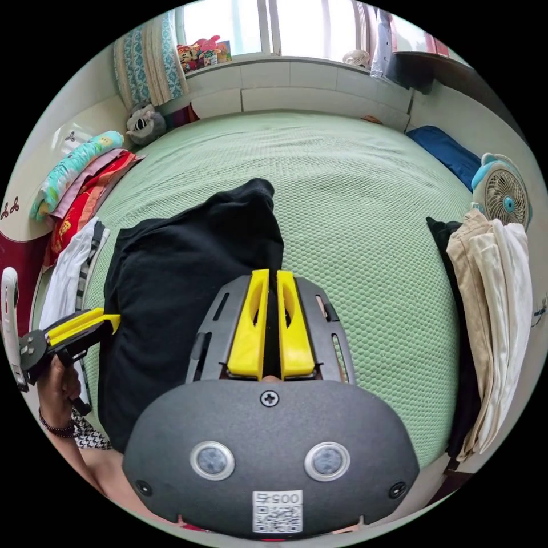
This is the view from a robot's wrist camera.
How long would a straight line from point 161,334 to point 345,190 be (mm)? ~360mm
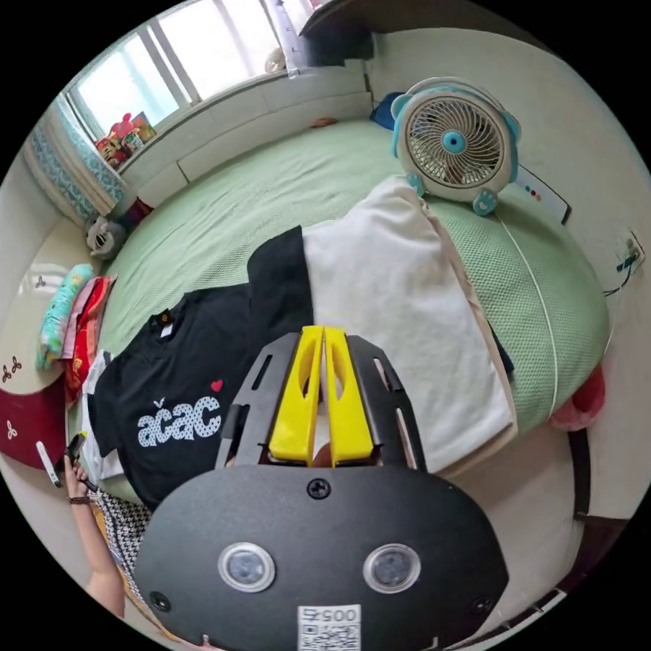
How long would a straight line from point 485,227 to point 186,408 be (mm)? ~742mm
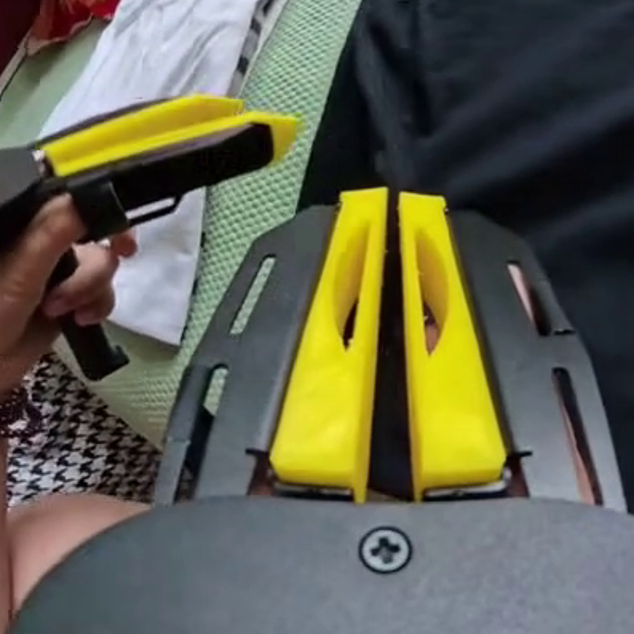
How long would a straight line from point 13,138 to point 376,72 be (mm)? ~713mm
